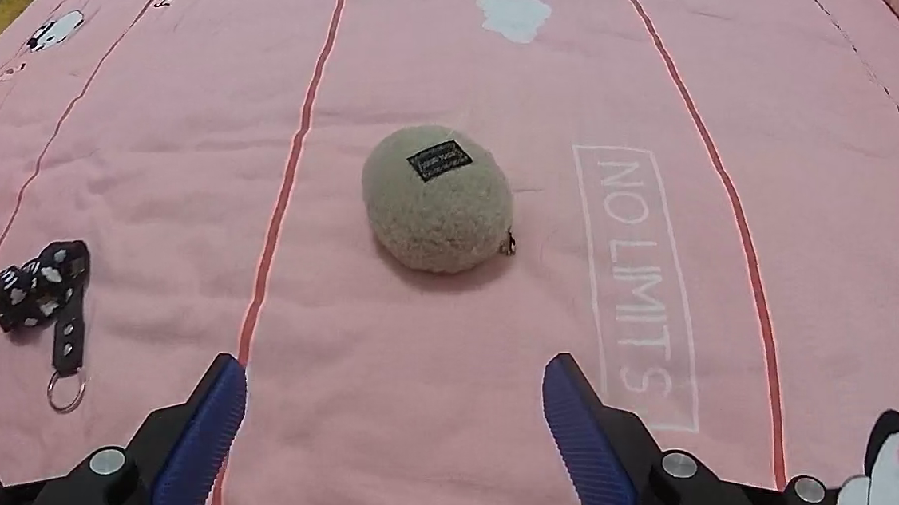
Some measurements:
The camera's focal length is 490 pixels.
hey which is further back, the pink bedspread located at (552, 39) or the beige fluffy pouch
the pink bedspread
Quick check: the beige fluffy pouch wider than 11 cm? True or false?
false
